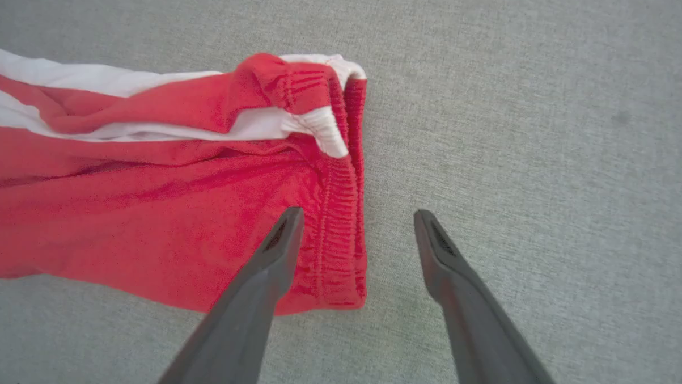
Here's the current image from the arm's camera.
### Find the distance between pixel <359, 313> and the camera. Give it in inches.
Maybe 5.6 in.

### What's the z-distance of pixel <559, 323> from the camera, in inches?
It's about 5.1 in away.

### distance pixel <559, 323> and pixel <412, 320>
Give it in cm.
I get 7.1 cm.

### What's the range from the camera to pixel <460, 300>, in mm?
Close to 71 mm.

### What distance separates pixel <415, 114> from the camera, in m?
The camera is 0.155 m from pixel <415, 114>.

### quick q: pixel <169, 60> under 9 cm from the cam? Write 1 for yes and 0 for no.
0

